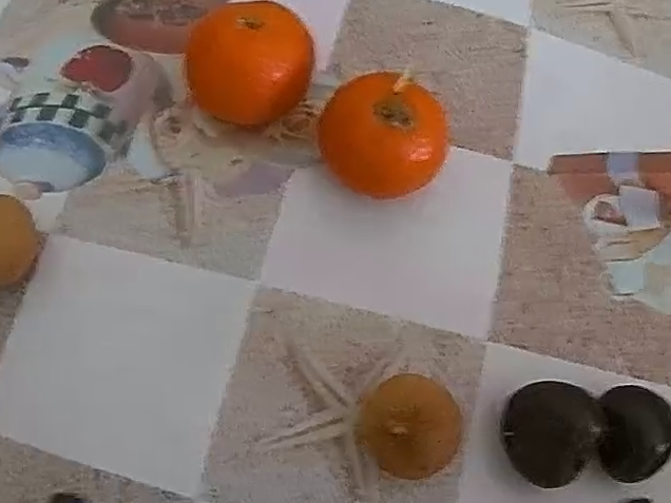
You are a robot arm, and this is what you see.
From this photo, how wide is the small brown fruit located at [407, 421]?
2.4 cm
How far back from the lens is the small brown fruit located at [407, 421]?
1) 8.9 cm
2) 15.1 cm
2) 15.1 cm
